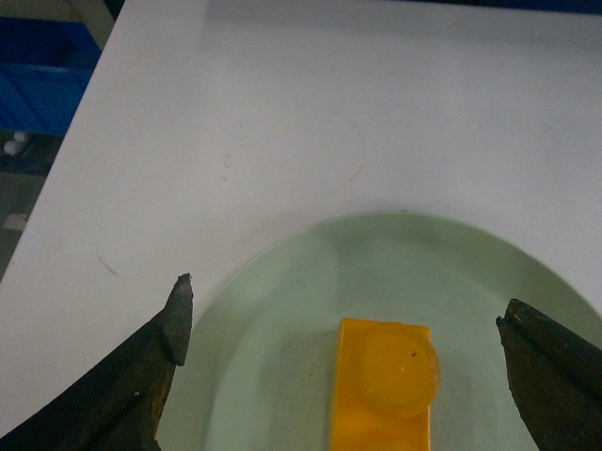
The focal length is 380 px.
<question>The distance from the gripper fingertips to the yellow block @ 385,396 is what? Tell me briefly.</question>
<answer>Around 0.026 m, I'd say.</answer>
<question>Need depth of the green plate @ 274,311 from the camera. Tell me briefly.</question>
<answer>The camera is 0.163 m from the green plate @ 274,311.</answer>
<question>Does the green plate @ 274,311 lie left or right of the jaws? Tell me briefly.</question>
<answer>Looks like left.</answer>
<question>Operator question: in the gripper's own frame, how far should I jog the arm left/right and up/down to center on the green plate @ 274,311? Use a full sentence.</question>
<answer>Move the gripper 0.023 m to the left and 0.041 m down.</answer>
